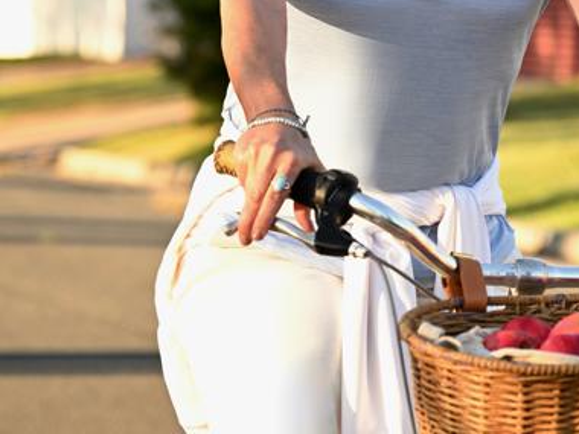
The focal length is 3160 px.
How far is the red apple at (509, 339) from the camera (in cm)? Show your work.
Edge pixels: (484, 344), (540, 338)
Physical span: about 7.3 cm
Apparent span = sqrt((540 - 484)^2 + (344 - 338)^2) = 56 px
Depth = focal length * physical span / apparent span = 3160 * 7.3 / 56 = 411.9 cm
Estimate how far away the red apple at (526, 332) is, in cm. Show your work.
Edge pixels: (502, 327), (549, 332)
Physical span: about 6.2 cm
Apparent span = sqrt((549 - 502)^2 + (332 - 327)^2) = 47 px
Depth = focal length * physical span / apparent span = 3160 * 6.2 / 47 = 416.9 cm
